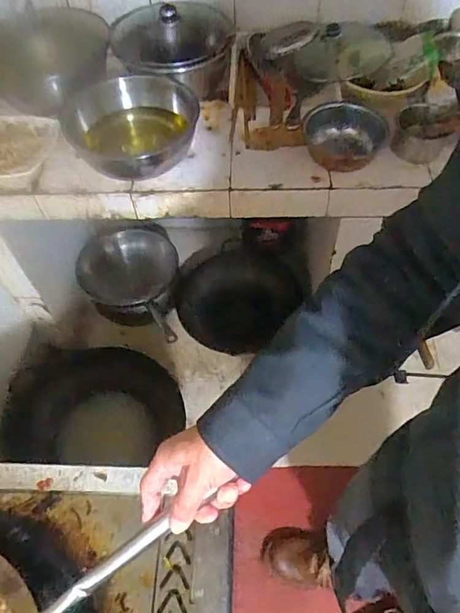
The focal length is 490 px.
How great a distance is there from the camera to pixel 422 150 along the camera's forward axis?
0.983 metres

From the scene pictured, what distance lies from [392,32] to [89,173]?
793 mm

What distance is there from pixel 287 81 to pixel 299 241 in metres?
0.727

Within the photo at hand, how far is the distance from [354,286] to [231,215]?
651 mm

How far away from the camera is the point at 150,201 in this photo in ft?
3.295

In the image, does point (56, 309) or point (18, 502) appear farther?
point (56, 309)

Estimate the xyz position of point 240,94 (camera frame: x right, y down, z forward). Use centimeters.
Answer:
(2.4, -50.9, 117.9)

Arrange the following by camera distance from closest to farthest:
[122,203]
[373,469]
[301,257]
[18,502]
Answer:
[373,469], [18,502], [122,203], [301,257]

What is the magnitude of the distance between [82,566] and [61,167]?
2.387ft

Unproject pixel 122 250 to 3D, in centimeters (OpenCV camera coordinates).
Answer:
(-35.5, -18.6, 163.4)

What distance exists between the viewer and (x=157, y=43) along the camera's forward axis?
115.4cm

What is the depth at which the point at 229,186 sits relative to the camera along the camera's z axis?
38.67 inches

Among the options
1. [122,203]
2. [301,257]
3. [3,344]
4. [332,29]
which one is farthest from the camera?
[301,257]

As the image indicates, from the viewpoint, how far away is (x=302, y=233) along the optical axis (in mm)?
1742

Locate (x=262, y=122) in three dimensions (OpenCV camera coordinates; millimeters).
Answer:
(67, -385, 1029)

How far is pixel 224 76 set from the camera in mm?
1072

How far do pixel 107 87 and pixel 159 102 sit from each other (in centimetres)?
11.0

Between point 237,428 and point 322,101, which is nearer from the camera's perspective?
point 237,428

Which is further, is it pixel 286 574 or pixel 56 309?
pixel 56 309

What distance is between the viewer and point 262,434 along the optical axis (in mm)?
426

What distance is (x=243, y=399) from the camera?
1.407 ft

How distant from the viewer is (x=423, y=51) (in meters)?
1.050

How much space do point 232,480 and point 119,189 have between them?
709mm
